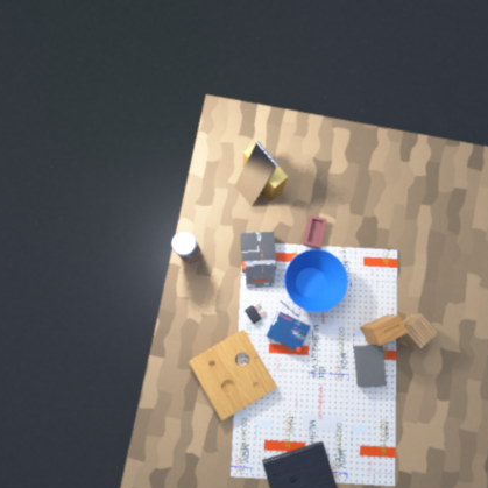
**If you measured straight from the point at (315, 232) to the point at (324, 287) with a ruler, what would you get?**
About 0.139 meters

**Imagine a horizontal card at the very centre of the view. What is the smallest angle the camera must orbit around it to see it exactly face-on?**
About 12 deg

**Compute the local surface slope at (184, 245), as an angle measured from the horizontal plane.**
About 0 deg

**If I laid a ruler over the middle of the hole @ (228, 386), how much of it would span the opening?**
About 0.032 meters

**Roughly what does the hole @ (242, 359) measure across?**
About 0.035 meters

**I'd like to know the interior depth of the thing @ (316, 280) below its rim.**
About 0.058 meters

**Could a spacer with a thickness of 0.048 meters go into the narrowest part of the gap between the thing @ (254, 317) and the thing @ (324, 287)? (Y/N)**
Y

